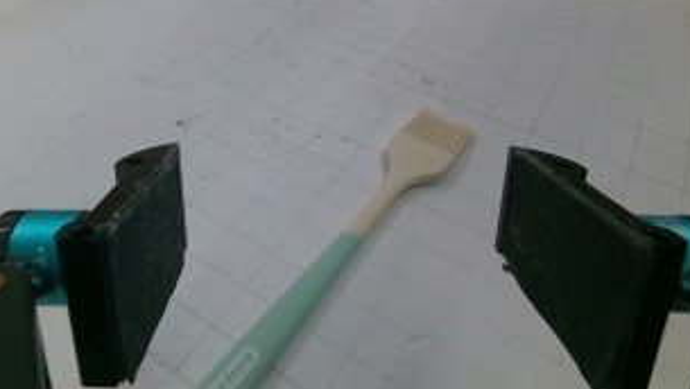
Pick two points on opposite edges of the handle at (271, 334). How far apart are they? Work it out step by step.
Real size ≈ 1.3 cm
Endpoints: (256, 321), (283, 345)
Apparent size = √((283 - 256)² + (345 - 321)²) = 36 px
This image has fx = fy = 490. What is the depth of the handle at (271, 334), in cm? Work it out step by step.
Depth = focal length · real size / apparent size = 490 · 1.3 / 36 = 17.7 cm
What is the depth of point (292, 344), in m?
0.18
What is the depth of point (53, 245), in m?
0.07
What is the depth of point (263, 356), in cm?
17.3
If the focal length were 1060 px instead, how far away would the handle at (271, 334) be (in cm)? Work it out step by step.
Depth = focal length · real size / apparent size = 1060 · 1.3 / 36 = 38.3 cm
